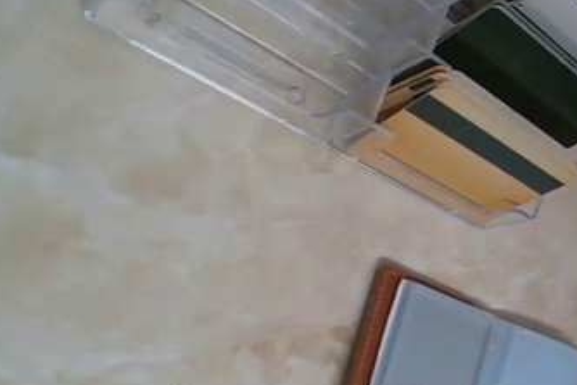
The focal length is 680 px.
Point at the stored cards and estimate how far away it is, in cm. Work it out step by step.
Pixel: (515, 87)
Edges: (517, 112), (564, 44)
Span in pixels = sqrt((564 - 517)^2 + (112 - 44)^2) = 83 px
Actual span ≈ 3.1 cm
Depth = focal length * actual span / span in pixels = 680 * 3.1 / 83 = 25.4 cm
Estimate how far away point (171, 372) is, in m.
0.24
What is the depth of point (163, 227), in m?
0.24
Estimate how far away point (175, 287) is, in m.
0.24
